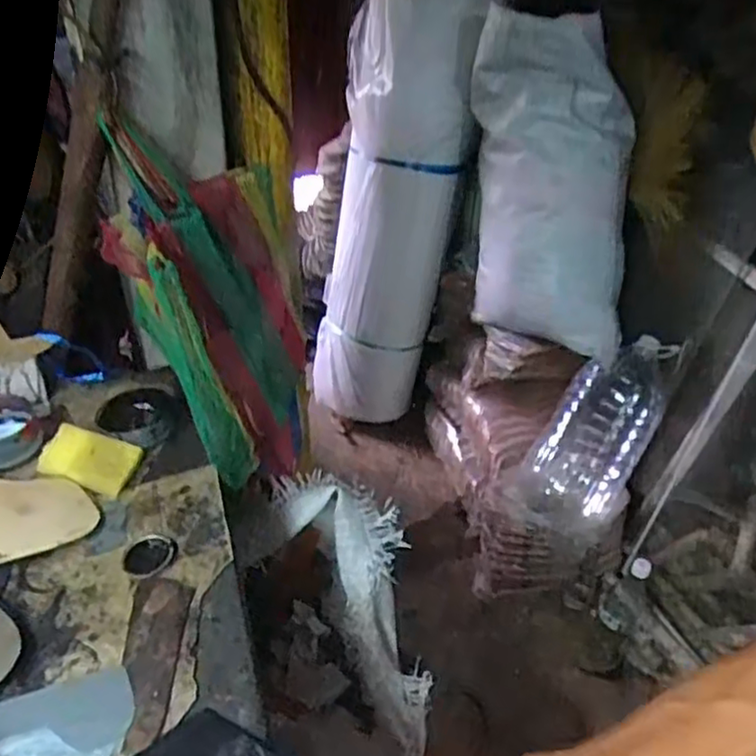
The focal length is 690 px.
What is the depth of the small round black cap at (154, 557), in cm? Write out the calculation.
Endpoints: (125, 572), (175, 541)
Physical span ≈ 5.0 cm
Span in pixels = √((175 - 125)² + (572 - 541)²) = 59 px
Distance from the camera = focal length × physical span / span in pixels = 690 × 5.0 / 59 = 58.5 cm
